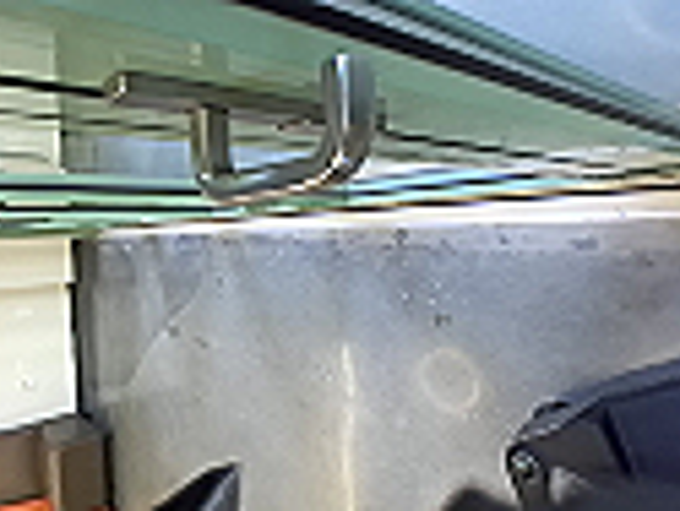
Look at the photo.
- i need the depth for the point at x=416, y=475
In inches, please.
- 60.2 inches
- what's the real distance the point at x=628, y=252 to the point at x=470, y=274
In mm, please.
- 390 millimetres
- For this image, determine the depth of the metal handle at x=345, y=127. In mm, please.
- 205 millimetres
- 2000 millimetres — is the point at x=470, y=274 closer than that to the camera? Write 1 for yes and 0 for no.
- 1
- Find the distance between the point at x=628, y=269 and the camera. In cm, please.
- 106.7 centimetres
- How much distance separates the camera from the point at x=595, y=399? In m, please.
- 0.985 metres
